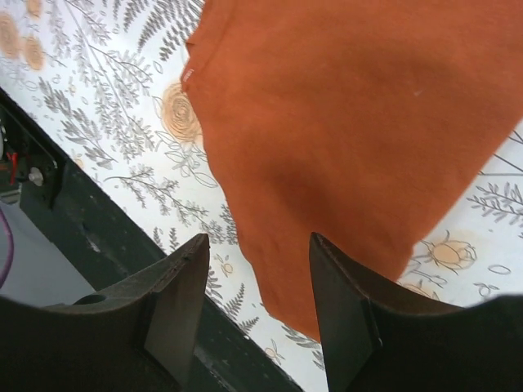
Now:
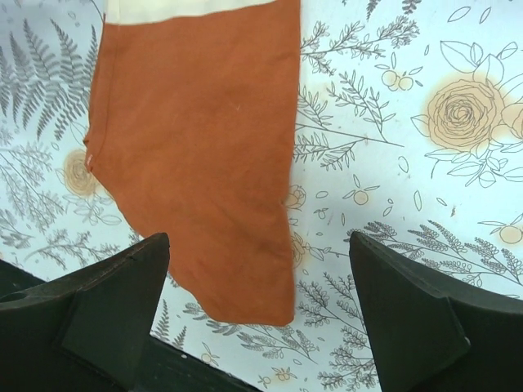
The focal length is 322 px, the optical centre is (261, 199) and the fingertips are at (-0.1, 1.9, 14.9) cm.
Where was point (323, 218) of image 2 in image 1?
[485, 295]
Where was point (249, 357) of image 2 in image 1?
[315, 373]
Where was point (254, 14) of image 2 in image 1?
out of view
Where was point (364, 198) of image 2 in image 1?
out of view
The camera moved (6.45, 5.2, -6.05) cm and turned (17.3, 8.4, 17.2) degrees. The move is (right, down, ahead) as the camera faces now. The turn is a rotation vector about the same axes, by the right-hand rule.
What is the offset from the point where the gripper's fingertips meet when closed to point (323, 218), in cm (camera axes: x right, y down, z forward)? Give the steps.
Match in image 1: (485, 295)
Lens distortion: small
With the camera's turn undone = (485, 295) rotated by (-17.3, -8.4, -17.2) degrees = (473, 328)
Disparity in x = 473 - 323 = 150 px
Pixels from centre = 473 - 261 = 212 px
Depth = (focal length × move right - pixels from centre × move ahead) / disparity = (322 × 6.45 - 212 × (-6.05)) / 150 = (2076.9 - (-1282.6)) / 150 = 3359.5 / 150 = 22.4 cm
Right of the camera = (x - centre x) × depth / focal length = (323 - 261) × 22.4 / 322 = 4.3 cm
Down from the camera = (y - centre y) × depth / focal length = (218 - 199) × 22.4 / 322 = 1.3 cm
From the fingertips = (right, down, depth) - fingertips = (4.3, 1.3, 22.4) - (-0.1, 1.9, 14.9) = (4.4, -0.6, 7.5) cm
Between the fingers? no
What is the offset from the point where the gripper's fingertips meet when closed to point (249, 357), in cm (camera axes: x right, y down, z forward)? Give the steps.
Match in image 1: (315, 373)
Lens distortion: small
With the camera's turn undone = (315, 373) rotated by (-17.3, -8.4, -17.2) degrees = (350, 494)
Disparity in y = 494 - 357 = 137 px
Pixels from centre = 494 - 199 = 295 px
Depth = (focal length × move down - pixels from centre × move ahead) / disparity = (322 × 5.2 - 295 × (-6.05)) / 137 = (1674.4 - (-1784.75)) / 137 = 3459.15 / 137 = 25.2 cm
Right of the camera = (x - centre x) × depth / focal length = (249 - 261) × 25.2 / 322 = -0.9 cm
Down from the camera = (y - centre y) × depth / focal length = (357 - 199) × 25.2 / 322 = 12.4 cm
From the fingertips = (right, down, depth) - fingertips = (-0.9, 12.4, 25.2) - (-0.1, 1.9, 14.9) = (-0.8, 10.5, 10.3) cm
Between the fingers? no
